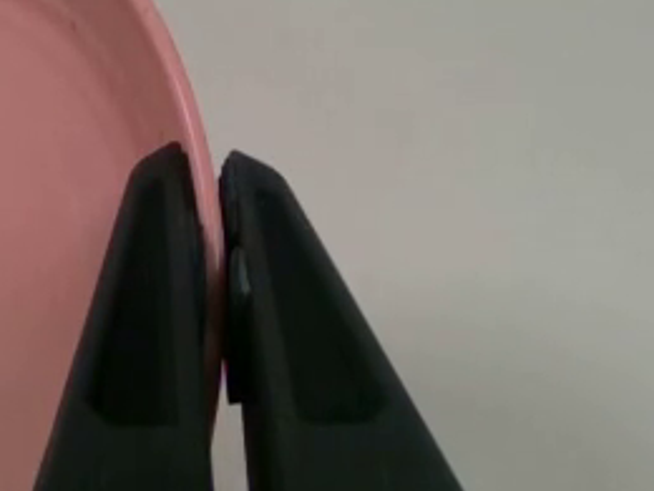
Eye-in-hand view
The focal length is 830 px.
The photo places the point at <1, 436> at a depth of 14 centimeters.
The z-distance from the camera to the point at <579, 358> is 33 centimeters.
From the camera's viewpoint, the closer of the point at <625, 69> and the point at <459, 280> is the point at <459, 280>.
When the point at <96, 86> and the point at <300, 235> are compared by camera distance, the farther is the point at <96, 86>.
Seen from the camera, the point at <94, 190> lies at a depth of 14 centimeters.
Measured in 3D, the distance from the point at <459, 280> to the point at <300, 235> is 26 centimeters.
